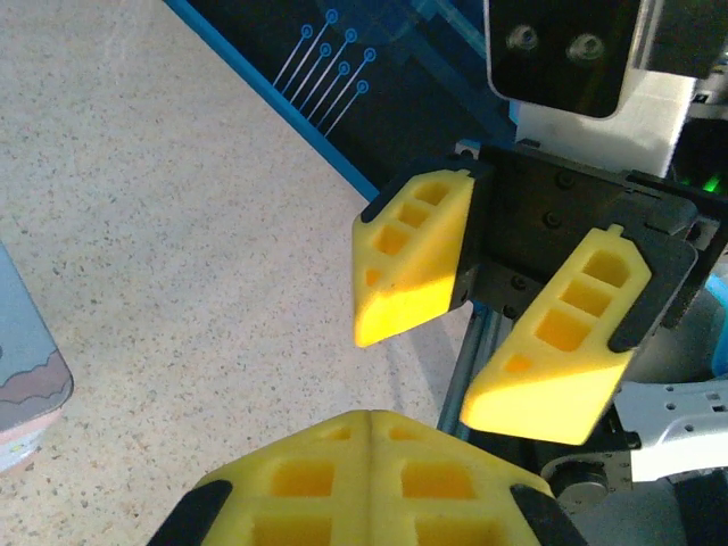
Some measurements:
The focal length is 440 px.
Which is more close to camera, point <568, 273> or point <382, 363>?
Point <568, 273>

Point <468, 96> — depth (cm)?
Approximately 58 centimeters

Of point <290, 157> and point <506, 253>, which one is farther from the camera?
Point <290, 157>

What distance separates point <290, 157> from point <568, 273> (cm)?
Approximately 50 centimeters

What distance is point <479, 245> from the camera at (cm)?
Approximately 17 centimeters

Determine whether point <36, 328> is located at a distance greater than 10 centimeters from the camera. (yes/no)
Yes

